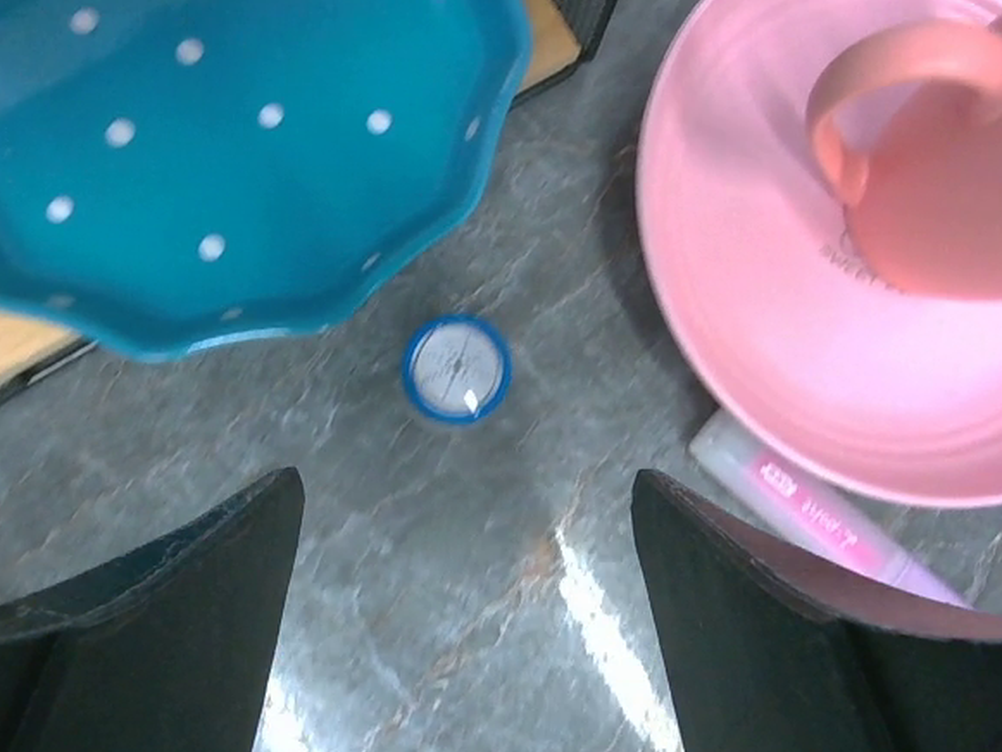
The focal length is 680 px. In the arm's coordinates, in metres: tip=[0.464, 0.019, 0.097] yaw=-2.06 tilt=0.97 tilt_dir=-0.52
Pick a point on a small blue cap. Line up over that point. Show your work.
Small blue cap: at (457, 368)
Going straight down, the gripper lands at: (458, 478)
Error right in the image ≈ -0.001 m
Error up in the image ≈ 0.028 m
Image right, in the arm's axes = (cos(yaw), sin(yaw)) = (cos(-2.06), sin(-2.06)) = (-0.470, -0.883)
Image up, in the arm's axes = (-sin(yaw), cos(yaw)) = (0.883, -0.470)
Move = error right * image right + error up * image up = -0.001 * (-0.470, -0.883) + 0.028 * (0.883, -0.470) = (0.025, -0.012) m
New position = tip + move = (0.464, 0.019) + (0.025, -0.012) = (0.489, 0.007) m
Length of the move = sqrt(0.025^2 + (-0.012)^2) = 0.028 m
Already lined up (within 0.02 m)? 0.028 >= 0.02, so no
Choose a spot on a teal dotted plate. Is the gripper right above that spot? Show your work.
Teal dotted plate: at (219, 149)
Going straight down, the gripper lands at: (458, 478)
Error right in the image ≈ -0.073 m
Error up in the image ≈ 0.101 m
Image right, in the arm's axes = (cos(yaw), sin(yaw)) = (cos(-2.06), sin(-2.06)) = (-0.470, -0.883)
Image up, in the arm's axes = (-sin(yaw), cos(yaw)) = (0.883, -0.470)
Move = error right * image right + error up * image up = -0.073 * (-0.470, -0.883) + 0.101 * (0.883, -0.470) = (0.123, 0.017) m
New position = tip + move = (0.464, 0.019) + (0.123, 0.017) = (0.587, 0.036) m
Length of the move = sqrt(0.123^2 + 0.017^2) = 0.124 m
Lined up (within 0.02 m)? 0.124 >= 0.02, so no
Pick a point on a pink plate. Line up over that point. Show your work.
Pink plate: at (754, 321)
Going straight down, the gripper lands at: (458, 478)
Error right in the image ≈ 0.100 m
Error up in the image ≈ 0.051 m
Image right, in the arm's axes = (cos(yaw), sin(yaw)) = (cos(-2.06), sin(-2.06)) = (-0.470, -0.883)
Image up, in the arm's axes = (-sin(yaw), cos(yaw)) = (0.883, -0.470)
Move = error right * image right + error up * image up = 0.100 * (-0.470, -0.883) + 0.051 * (0.883, -0.470) = (-0.002, -0.112) m
New position = tip + move = (0.464, 0.019) + (-0.002, -0.112) = (0.462, -0.093) m
Length of the move = sqrt((-0.002)^2 + (-0.112)^2) = 0.112 m
Already lined up (within 0.02 m)? 0.112 >= 0.02, so no
